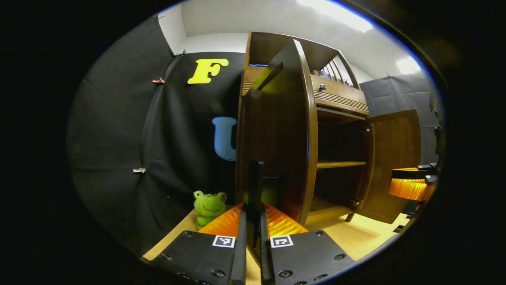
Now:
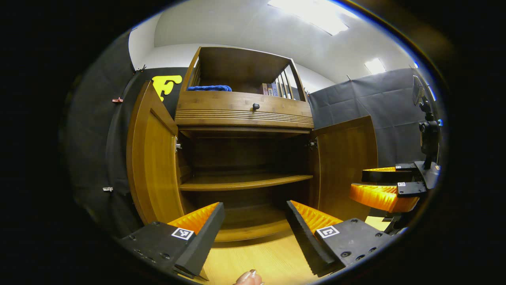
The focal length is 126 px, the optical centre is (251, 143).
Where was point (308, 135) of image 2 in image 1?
[364, 122]
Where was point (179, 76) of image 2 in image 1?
[225, 60]
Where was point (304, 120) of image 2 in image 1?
[361, 107]
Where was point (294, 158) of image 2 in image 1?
[347, 145]
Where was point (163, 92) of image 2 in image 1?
[210, 73]
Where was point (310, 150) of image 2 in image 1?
[365, 137]
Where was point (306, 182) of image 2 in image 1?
[358, 169]
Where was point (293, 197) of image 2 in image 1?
[340, 185]
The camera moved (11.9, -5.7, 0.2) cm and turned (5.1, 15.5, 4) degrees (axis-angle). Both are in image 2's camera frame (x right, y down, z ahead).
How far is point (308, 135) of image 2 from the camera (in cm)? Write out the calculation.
Match in image 1: (364, 122)
Lens distortion: too large to triangulate
Estimated depth: about 53.0 cm
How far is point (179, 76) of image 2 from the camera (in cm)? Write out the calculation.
Match in image 1: (225, 60)
Lens distortion: too large to triangulate
Estimated depth: about 80.0 cm
